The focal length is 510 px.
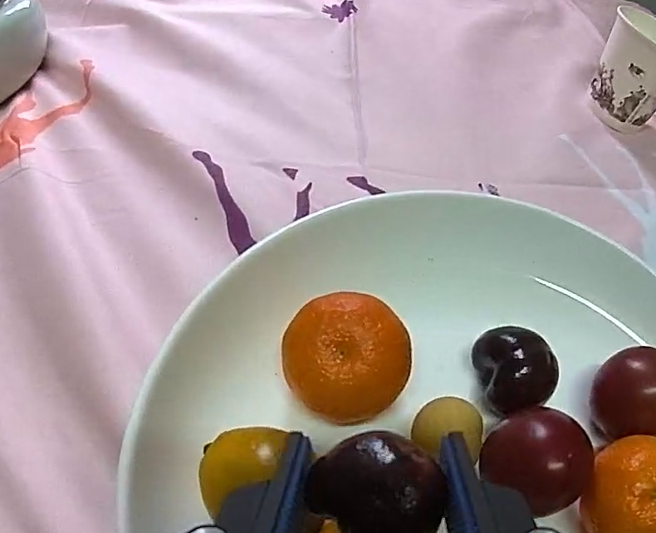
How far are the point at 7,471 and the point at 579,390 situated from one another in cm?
24.2

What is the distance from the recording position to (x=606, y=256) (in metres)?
0.213

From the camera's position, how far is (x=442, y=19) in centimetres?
40.0

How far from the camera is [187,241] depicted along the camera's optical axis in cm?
23.8

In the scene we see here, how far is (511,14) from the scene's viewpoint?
0.424 metres

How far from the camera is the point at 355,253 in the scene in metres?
0.210

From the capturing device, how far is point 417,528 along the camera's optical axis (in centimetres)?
9.5

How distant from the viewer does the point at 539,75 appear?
0.363 meters

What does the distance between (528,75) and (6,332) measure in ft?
1.274

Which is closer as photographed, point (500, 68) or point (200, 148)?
point (200, 148)

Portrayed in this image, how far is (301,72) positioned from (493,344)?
0.235 metres

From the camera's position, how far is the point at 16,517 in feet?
0.503

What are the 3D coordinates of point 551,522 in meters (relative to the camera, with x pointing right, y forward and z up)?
(0.083, 0.159, -0.095)

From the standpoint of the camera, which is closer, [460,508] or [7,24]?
[460,508]

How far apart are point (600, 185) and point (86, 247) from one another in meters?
0.299

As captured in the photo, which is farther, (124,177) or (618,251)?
(124,177)

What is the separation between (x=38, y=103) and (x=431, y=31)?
0.306 m

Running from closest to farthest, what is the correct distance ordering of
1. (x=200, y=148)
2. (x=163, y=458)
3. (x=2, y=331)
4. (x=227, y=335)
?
(x=163, y=458) → (x=227, y=335) → (x=2, y=331) → (x=200, y=148)

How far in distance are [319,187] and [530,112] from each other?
0.174 metres

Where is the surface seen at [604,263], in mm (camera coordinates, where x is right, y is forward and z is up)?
(128, 213, 4)

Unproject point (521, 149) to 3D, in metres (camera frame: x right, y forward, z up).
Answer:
(0.121, 0.304, 0.077)

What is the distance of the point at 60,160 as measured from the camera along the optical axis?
268mm

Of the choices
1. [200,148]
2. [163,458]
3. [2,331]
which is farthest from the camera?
[200,148]
